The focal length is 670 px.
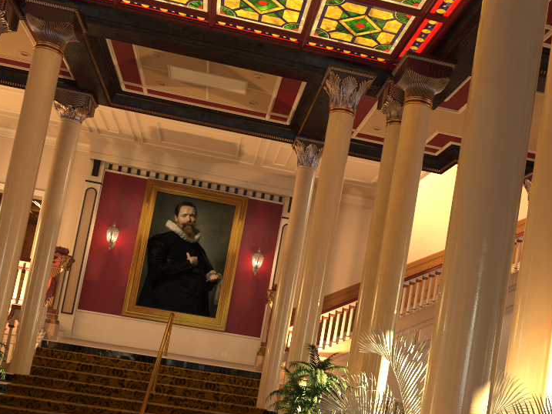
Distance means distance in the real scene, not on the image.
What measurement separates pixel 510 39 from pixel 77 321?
1446 centimetres

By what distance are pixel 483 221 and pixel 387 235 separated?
16.3 feet

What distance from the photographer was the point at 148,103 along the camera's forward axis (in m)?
12.8

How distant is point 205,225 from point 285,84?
263 inches

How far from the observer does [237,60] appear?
976 centimetres

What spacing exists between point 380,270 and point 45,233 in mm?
6317

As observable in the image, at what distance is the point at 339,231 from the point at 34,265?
835 centimetres

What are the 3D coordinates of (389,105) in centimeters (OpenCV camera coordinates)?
(156, -139, 948)

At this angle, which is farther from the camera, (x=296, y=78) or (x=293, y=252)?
(x=293, y=252)

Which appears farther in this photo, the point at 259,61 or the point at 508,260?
the point at 259,61

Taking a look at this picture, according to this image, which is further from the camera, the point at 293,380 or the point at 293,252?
the point at 293,252

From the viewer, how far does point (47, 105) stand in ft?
29.6

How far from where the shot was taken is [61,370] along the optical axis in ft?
37.9

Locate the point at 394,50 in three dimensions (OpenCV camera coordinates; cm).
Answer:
(157, -207, 921)

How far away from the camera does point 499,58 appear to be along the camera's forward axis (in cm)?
355

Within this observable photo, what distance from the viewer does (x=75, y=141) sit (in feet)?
40.0

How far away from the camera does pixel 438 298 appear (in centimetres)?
344

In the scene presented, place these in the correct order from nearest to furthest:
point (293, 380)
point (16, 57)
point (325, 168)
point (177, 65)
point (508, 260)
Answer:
point (508, 260), point (293, 380), point (325, 168), point (177, 65), point (16, 57)

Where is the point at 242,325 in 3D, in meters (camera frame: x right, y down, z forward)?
(-0.78, 2.96, 16.64)

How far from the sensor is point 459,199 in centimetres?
347

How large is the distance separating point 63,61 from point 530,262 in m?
9.62

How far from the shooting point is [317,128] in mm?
11886

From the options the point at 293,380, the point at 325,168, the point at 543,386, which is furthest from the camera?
the point at 325,168
